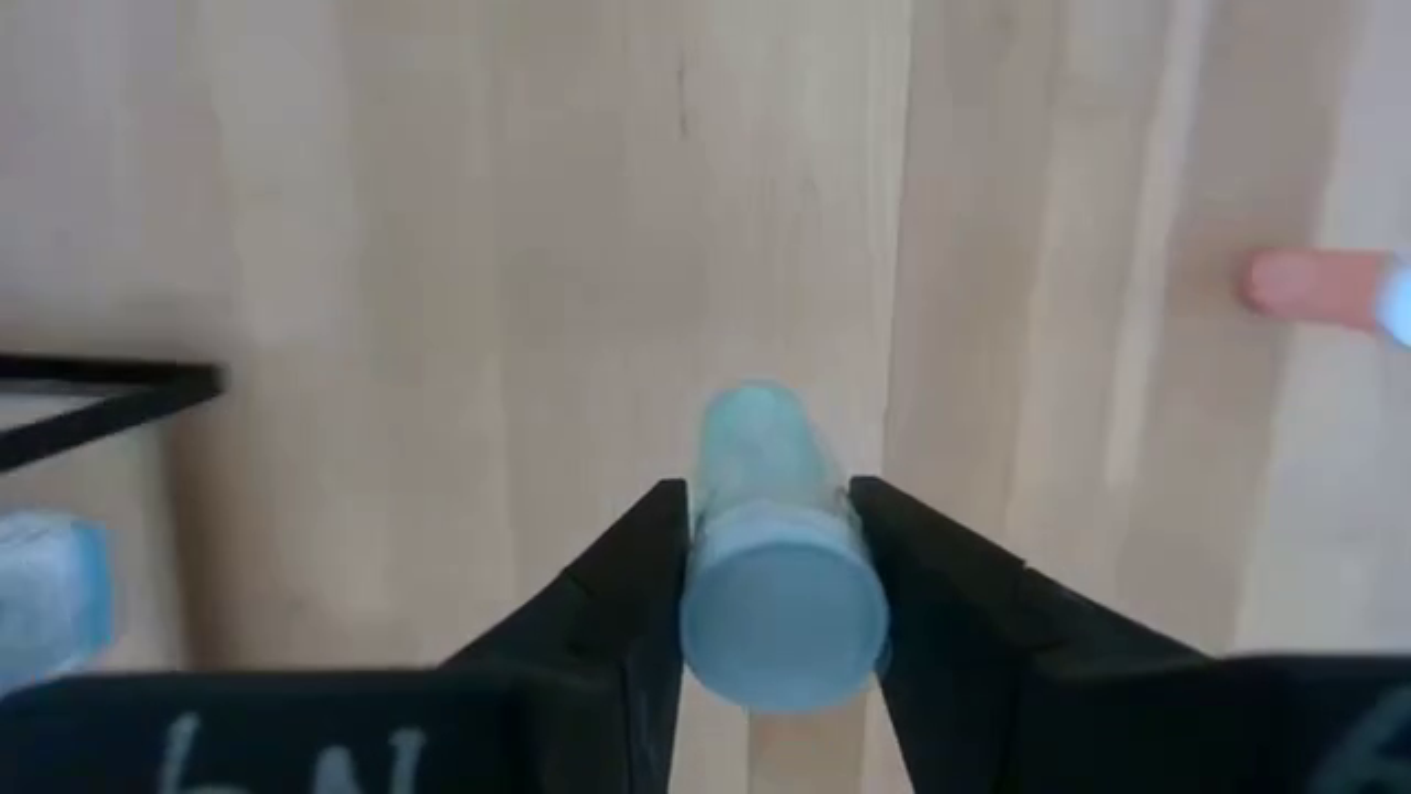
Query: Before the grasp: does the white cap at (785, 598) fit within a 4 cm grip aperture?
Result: Yes
